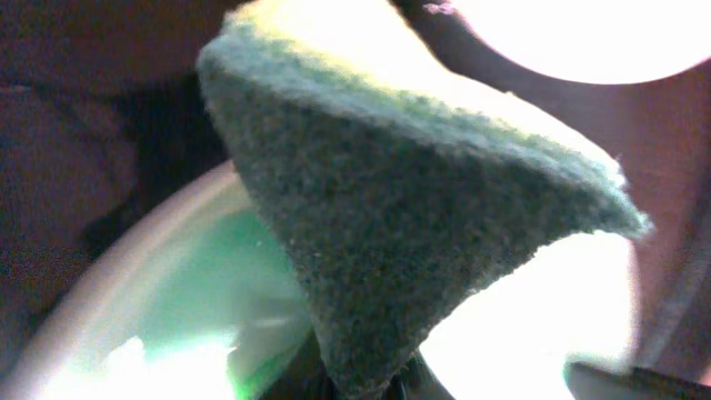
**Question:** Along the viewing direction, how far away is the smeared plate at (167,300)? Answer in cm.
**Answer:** 10.6

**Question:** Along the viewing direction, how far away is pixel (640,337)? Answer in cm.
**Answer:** 18.1

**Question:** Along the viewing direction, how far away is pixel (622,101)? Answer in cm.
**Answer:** 14.0

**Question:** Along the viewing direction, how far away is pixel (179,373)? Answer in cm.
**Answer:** 11.0

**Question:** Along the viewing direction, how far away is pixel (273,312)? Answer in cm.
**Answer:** 11.4

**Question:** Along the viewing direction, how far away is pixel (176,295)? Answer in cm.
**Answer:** 10.6

